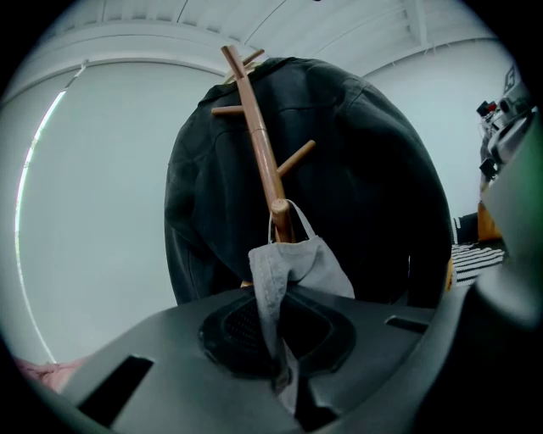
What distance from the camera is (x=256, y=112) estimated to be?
0.213 meters

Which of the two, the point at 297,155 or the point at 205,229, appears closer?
the point at 297,155

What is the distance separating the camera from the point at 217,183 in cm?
25.1

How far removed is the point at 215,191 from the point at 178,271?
21.3cm

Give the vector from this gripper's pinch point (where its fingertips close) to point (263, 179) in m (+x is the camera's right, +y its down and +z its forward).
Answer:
(-0.023, -0.117, 0.098)

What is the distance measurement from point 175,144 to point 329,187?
38.3 centimetres

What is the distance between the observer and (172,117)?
508 mm

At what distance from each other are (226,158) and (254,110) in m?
0.115

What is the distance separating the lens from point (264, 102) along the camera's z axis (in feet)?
0.770

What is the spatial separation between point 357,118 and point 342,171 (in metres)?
0.085

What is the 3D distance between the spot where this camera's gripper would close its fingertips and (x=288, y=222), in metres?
0.053

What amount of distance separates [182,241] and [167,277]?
35.9cm

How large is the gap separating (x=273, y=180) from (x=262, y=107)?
0.196 m

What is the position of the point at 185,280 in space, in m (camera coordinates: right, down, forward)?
(-0.208, 0.151, 0.254)

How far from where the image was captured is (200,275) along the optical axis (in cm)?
25.1

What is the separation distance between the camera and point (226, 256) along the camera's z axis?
24.8 centimetres

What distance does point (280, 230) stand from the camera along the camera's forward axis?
0.137m

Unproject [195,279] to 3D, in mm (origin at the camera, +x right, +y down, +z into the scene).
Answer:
(-174, 141, 248)

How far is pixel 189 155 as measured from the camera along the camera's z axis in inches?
10.65

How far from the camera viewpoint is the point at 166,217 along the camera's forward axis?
0.206 metres

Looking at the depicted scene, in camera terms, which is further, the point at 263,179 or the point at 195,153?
the point at 195,153

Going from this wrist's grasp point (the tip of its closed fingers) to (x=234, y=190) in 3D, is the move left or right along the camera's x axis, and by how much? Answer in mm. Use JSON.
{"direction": "left", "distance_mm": 82}

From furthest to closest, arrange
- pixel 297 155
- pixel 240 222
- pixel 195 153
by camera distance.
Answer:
1. pixel 195 153
2. pixel 240 222
3. pixel 297 155

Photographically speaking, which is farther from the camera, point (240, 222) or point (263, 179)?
point (240, 222)

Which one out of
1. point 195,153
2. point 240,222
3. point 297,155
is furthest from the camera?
point 195,153

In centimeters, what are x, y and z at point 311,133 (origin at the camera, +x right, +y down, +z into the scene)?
(7.4, -15.8, 21.0)

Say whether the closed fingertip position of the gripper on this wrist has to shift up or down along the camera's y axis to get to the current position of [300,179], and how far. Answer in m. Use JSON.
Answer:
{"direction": "up", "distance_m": 0.120}
